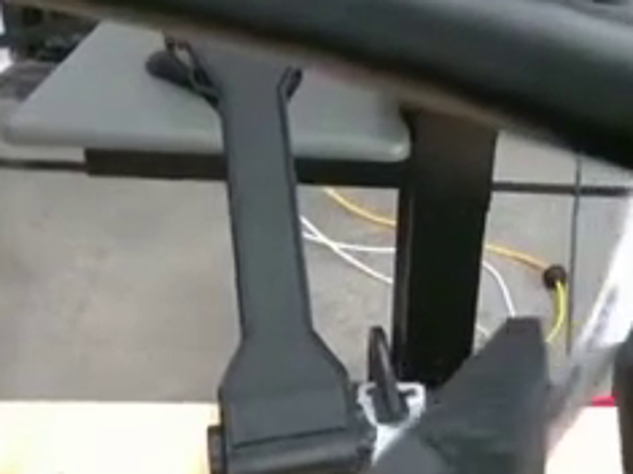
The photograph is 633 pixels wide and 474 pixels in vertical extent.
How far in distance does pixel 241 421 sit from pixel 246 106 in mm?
173

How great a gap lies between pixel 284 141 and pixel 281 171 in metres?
0.019

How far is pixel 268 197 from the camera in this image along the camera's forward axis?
0.486 meters

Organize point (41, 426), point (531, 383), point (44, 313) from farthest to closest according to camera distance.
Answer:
point (44, 313) > point (41, 426) > point (531, 383)

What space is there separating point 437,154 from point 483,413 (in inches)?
29.62

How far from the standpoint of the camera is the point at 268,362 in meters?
0.483

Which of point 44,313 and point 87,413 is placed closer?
point 87,413

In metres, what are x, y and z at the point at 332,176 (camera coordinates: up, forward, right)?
(0.057, 0.823, 0.018)

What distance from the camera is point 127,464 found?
2.178 feet

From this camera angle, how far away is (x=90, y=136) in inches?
32.18

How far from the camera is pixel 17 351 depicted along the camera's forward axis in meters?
2.006

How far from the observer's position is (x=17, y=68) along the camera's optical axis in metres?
3.288

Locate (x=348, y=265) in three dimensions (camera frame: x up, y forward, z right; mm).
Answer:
(-72, 2279, 92)

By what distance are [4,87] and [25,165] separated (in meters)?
0.575

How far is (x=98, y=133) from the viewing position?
817 mm

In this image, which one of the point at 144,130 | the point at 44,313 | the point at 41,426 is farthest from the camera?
the point at 44,313

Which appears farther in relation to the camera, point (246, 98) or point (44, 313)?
point (44, 313)

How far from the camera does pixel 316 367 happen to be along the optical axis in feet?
1.582

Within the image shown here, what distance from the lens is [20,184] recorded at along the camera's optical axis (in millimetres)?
2664

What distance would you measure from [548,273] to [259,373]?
186.0 cm

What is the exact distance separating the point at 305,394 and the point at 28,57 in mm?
3086

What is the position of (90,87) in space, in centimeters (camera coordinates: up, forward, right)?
(14.6, 90.3, -21.3)
